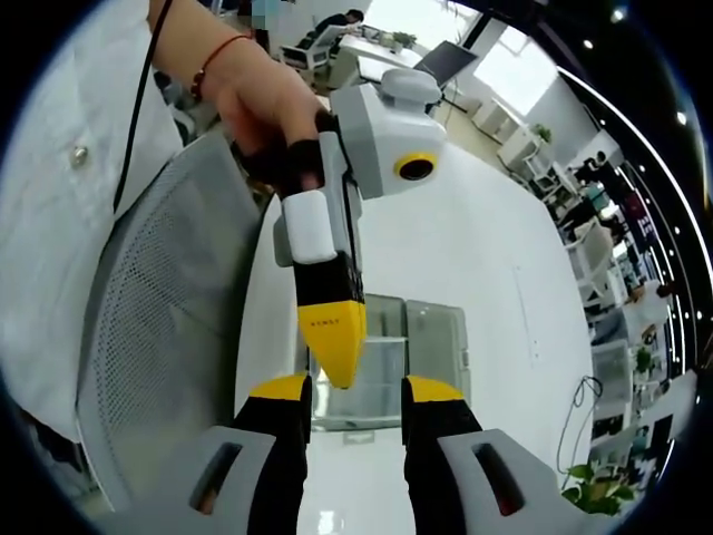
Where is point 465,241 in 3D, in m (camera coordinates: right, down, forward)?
(0.235, -0.068, 0.474)

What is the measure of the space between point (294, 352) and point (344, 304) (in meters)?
0.198

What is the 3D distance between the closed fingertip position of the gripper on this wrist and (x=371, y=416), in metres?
0.181

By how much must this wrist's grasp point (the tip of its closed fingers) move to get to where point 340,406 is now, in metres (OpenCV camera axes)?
(-0.025, 0.101, 0.129)

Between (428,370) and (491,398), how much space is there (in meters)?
0.180

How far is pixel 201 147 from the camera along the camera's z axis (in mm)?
181

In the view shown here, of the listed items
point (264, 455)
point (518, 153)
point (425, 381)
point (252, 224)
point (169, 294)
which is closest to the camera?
point (264, 455)

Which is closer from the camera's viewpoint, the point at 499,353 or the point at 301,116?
the point at 301,116

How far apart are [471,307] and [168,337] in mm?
459

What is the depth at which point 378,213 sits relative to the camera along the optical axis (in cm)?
41.6

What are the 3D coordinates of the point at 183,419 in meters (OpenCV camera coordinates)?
(-0.169, 0.143, 0.147)

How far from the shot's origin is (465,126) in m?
3.206

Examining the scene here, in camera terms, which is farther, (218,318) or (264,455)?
(218,318)

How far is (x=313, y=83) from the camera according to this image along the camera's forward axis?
6.919ft

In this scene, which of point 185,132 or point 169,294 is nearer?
point 169,294

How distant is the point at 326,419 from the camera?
0.737 ft

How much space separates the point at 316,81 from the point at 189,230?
3.037m

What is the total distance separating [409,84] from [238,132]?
11.6 centimetres

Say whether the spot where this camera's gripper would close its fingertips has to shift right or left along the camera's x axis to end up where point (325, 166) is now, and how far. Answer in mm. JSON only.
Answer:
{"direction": "left", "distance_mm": 19}

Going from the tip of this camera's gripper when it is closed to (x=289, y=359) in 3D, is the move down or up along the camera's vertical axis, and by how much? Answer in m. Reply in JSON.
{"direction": "down", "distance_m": 0.043}

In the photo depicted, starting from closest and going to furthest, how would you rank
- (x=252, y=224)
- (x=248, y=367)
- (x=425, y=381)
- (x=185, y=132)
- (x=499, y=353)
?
(x=425, y=381) < (x=248, y=367) < (x=252, y=224) < (x=499, y=353) < (x=185, y=132)

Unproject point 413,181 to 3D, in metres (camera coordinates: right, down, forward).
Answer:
(0.039, -0.062, 0.150)

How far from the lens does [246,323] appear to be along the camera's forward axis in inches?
10.29

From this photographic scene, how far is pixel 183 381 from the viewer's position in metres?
0.169

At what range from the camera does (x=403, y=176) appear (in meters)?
0.144

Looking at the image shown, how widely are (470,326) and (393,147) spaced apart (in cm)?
35.9

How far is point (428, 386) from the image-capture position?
3.66 inches
